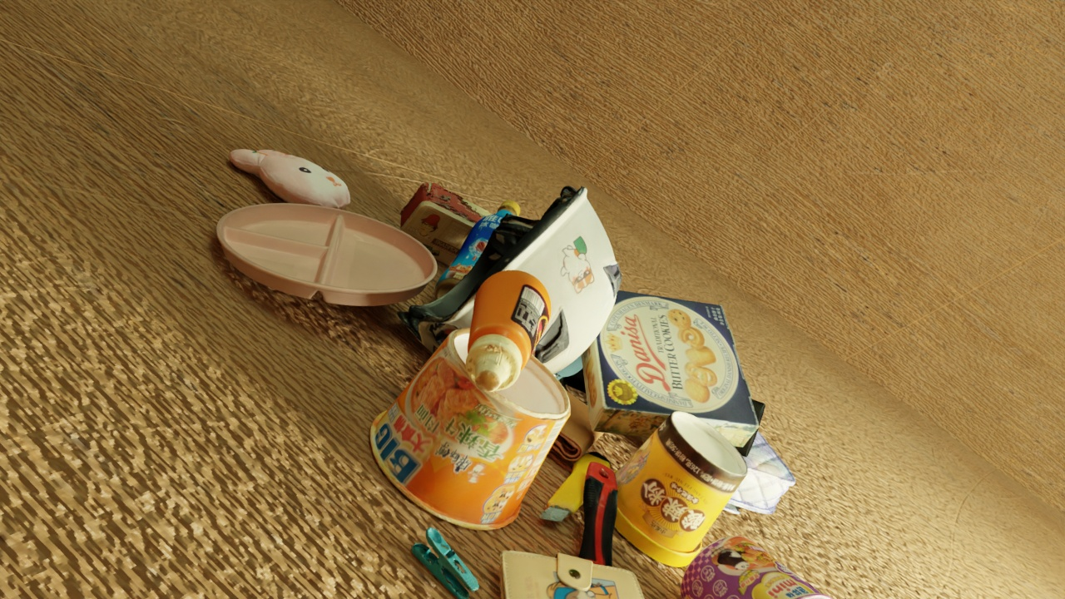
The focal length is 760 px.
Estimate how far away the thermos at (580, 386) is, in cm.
93.6
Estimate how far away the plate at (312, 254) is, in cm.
81.6
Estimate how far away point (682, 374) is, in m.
0.848
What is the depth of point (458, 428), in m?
0.596
